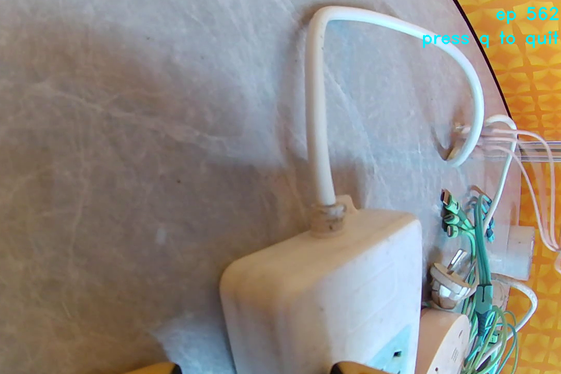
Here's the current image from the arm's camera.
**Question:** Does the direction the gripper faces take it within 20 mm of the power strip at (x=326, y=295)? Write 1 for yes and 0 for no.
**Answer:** 0

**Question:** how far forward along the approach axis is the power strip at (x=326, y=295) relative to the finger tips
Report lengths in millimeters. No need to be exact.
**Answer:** Estimated 7 mm.

